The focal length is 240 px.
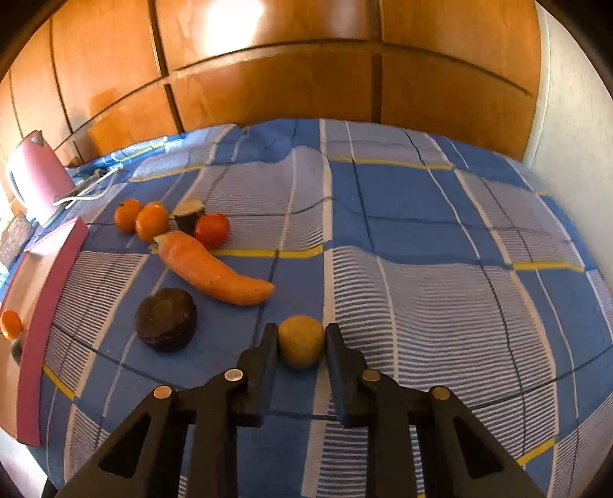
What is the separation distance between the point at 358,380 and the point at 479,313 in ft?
0.362

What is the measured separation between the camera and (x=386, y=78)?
0.941 ft

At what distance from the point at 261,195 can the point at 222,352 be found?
157mm

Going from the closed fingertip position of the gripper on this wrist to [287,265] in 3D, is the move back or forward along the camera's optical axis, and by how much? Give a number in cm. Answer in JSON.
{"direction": "forward", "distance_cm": 3.5}

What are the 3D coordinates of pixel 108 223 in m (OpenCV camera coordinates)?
(-0.262, -0.059, 0.236)

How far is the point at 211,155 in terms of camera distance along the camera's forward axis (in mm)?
292

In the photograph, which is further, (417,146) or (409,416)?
(417,146)

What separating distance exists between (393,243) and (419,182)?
0.360 feet

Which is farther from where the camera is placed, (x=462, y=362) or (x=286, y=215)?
(x=286, y=215)

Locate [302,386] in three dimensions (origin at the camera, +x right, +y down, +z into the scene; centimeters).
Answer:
(0.0, 6.0, 10.8)

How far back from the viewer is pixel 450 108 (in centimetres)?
29.8

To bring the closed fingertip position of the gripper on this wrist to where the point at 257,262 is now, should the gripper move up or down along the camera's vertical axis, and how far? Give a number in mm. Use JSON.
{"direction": "up", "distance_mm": 40}

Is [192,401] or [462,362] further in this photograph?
[462,362]

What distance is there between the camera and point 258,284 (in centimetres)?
13.6

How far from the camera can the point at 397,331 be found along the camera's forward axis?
12.0cm

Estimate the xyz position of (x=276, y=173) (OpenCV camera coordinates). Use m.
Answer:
(-0.028, -0.105, 0.249)

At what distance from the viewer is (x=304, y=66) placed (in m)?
0.288

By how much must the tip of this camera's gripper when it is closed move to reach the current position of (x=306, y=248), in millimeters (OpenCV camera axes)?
(2, -50, 39)

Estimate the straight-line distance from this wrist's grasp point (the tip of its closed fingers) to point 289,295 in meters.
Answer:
0.028

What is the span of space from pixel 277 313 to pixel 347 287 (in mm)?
45

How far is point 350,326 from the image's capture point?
12.4 centimetres

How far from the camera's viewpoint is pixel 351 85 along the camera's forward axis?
0.308m

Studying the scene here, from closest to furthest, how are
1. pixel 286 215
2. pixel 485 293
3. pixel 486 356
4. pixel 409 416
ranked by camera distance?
pixel 409 416 → pixel 486 356 → pixel 485 293 → pixel 286 215

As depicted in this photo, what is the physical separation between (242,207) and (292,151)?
0.330 ft

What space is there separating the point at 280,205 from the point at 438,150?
0.253 meters

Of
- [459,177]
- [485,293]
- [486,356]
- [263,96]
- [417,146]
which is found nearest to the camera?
[486,356]

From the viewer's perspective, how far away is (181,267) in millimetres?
147
